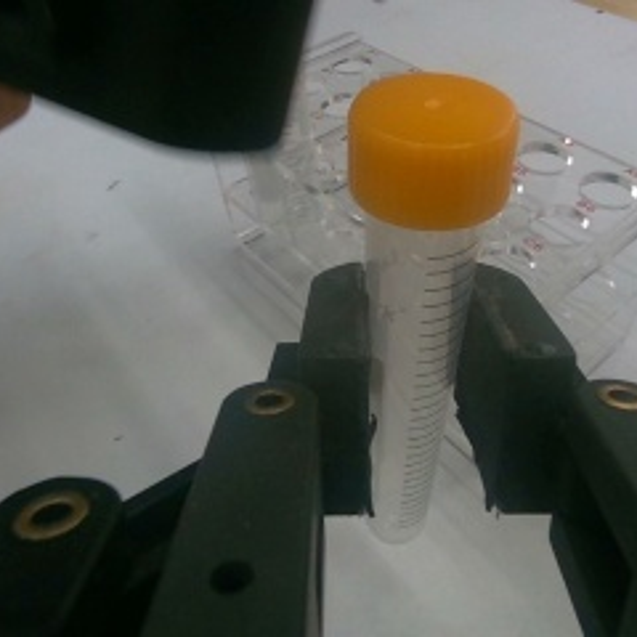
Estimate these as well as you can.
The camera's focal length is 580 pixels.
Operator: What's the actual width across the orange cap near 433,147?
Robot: 0.8 inches
